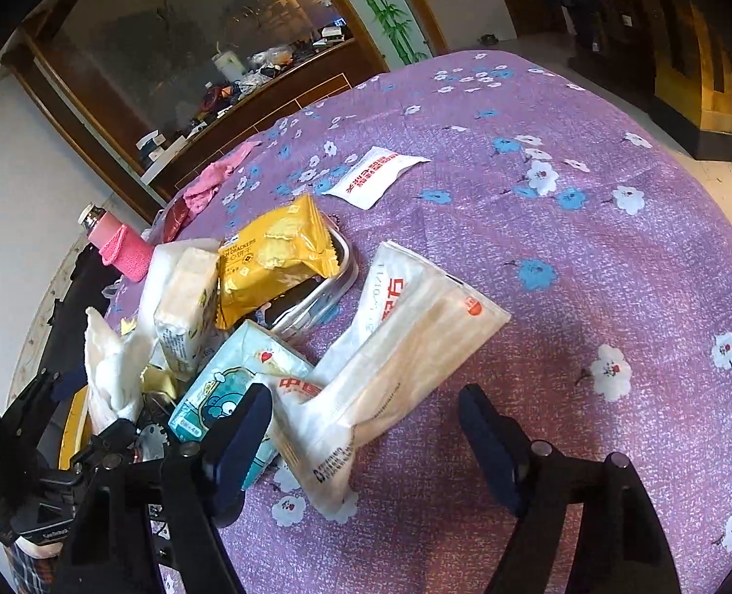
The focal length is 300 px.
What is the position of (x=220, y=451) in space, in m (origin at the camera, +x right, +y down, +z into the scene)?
(-0.041, 0.043, 0.069)

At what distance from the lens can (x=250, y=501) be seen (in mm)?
127

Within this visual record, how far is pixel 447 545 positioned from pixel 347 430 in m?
0.063

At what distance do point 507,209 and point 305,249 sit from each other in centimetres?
12.0

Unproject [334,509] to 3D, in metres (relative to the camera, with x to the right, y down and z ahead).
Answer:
(-0.014, 0.091, 0.103)

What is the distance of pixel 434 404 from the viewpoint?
11.9 centimetres

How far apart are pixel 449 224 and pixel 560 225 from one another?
6.7cm

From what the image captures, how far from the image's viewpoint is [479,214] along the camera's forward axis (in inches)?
6.60

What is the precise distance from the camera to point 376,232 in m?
0.198

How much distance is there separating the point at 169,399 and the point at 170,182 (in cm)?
149.9

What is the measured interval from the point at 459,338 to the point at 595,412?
0.067 metres

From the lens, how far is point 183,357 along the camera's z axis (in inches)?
5.48

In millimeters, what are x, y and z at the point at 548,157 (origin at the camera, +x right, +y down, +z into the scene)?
(126, -98, 162)

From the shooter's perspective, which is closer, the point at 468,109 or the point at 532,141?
the point at 532,141

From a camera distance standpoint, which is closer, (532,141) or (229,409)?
(229,409)

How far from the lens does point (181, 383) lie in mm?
149

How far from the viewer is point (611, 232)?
11.8 cm

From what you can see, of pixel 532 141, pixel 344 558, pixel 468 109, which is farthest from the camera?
pixel 468 109

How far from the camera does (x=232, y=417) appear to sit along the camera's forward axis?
86 millimetres

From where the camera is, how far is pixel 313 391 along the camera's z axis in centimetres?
11.4

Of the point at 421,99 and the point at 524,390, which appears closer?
the point at 524,390

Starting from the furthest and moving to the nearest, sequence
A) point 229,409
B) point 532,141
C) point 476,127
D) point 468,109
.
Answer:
point 468,109 → point 476,127 → point 532,141 → point 229,409

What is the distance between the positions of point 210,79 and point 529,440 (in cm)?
154.8
